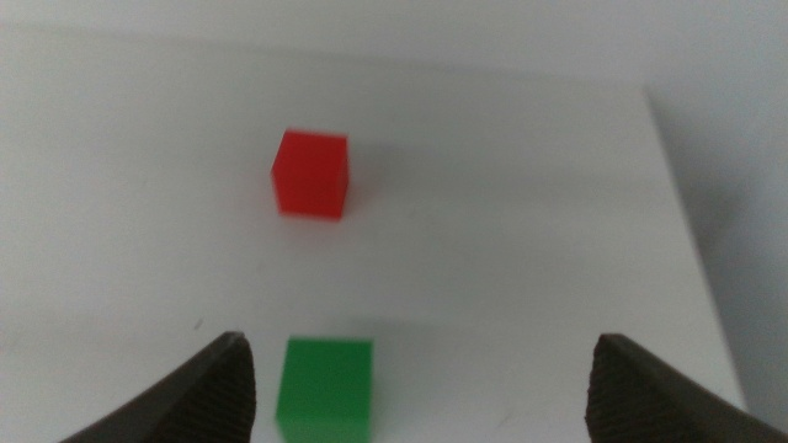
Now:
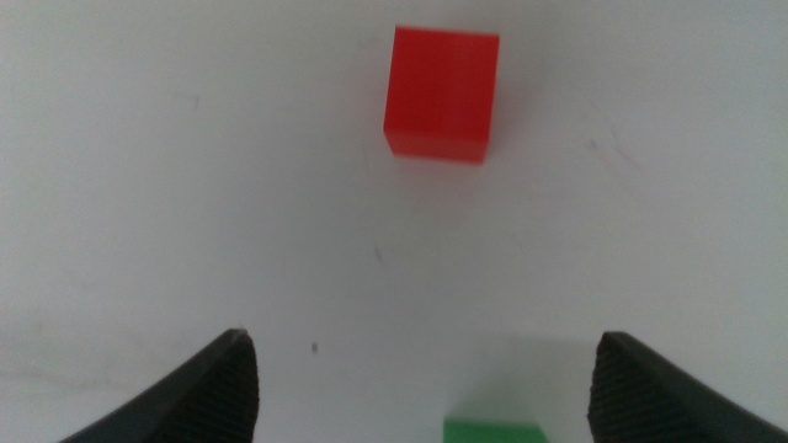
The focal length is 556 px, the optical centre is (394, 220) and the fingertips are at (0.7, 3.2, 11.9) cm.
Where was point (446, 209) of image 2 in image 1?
[312, 243]
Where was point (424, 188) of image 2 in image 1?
[298, 231]
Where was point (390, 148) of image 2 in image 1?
[277, 196]
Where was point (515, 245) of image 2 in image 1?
[360, 264]
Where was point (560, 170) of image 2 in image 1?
[392, 225]
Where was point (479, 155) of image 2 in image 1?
[338, 213]
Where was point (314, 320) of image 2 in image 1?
[206, 306]
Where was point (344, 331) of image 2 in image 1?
[227, 313]
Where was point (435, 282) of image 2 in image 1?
[301, 283]
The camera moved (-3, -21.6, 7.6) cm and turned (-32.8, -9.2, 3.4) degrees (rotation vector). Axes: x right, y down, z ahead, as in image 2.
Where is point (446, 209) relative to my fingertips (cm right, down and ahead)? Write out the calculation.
Same point in image 1: (312, 243)
Lens distortion: small
With the camera's turn undone = (312, 243) rotated by (32.8, 9.2, -3.4) degrees = (390, -102)
Shift in y = -102 - 209 = -311 px
Pixels from centre = -102 - 220 = -322 px
Depth = (focal length × move down - pixels from centre × move ahead) / shift = (556 × (-21.6) - (-322) × 7.6) / (-311) = (-12009.6 - (-2447.2)) / (-311) = -9562.4 / (-311) = 30.7 cm
Right of the camera = (x - centre x) × depth / focal length = (446 - 394) × 30.7 / 556 = 2.9 cm
Down from the camera = (y - centre y) × depth / focal length = (209 - 220) × 30.7 / 556 = -0.6 cm
Offset = (right, down, depth) - fingertips = (2.9, -0.6, 30.7) - (0.7, 3.2, 11.9) = (2.2, -3.8, 18.8) cm
Between the fingers? no
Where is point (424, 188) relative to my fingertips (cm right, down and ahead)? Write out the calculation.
Same point in image 1: (298, 231)
Lens distortion: small
With the camera's turn undone = (298, 231) rotated by (32.8, 9.2, -3.4) degrees = (373, -116)
Shift in y = -116 - 188 = -304 px
Pixels from centre = -116 - 220 = -336 px
Depth = (focal length × move down - pixels from centre × move ahead) / shift = (556 × (-21.6) - (-336) × 7.6) / (-304) = (-12009.6 - (-2553.6)) / (-304) = -9456 / (-304) = 31.1 cm
Right of the camera = (x - centre x) × depth / focal length = (424 - 394) × 31.1 / 556 = 1.7 cm
Down from the camera = (y - centre y) × depth / focal length = (188 - 220) × 31.1 / 556 = -1.8 cm
Offset = (right, down, depth) - fingertips = (1.7, -1.8, 31.1) - (0.7, 3.2, 11.9) = (1.0, -5.0, 19.2) cm
Between the fingers? no
